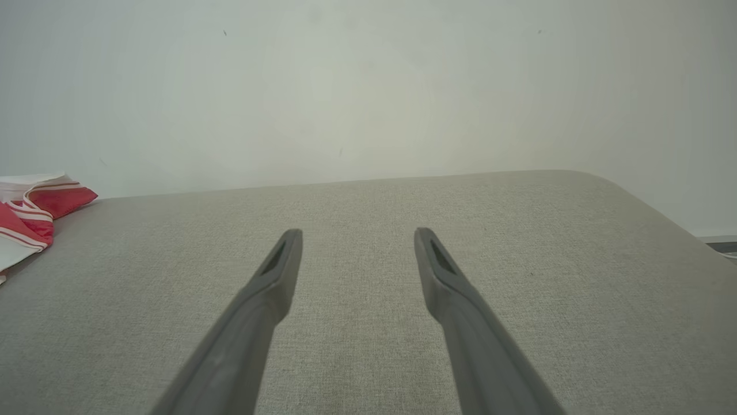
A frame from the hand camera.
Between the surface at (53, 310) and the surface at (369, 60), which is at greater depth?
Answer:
the surface at (369, 60)
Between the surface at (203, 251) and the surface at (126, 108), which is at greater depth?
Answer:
the surface at (126, 108)
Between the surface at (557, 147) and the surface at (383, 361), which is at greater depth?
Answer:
the surface at (557, 147)
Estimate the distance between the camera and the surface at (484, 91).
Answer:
0.523 meters
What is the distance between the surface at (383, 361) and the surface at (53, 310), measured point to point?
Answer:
0.323 meters
